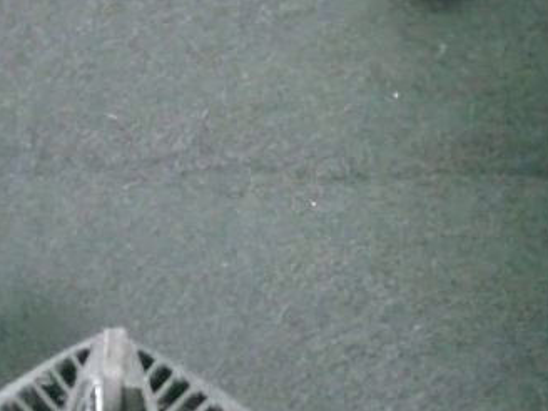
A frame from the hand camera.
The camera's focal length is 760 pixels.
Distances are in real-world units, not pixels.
### What is the Euclidean distance between the point at 84,176 and the point at 482,276?
9.4 cm

### Give an estimate of the distance between the point at 294,149 and the point at 129,303.
5.4 cm

### How much distance separates the camera from the point at 129,201?
17.9 cm

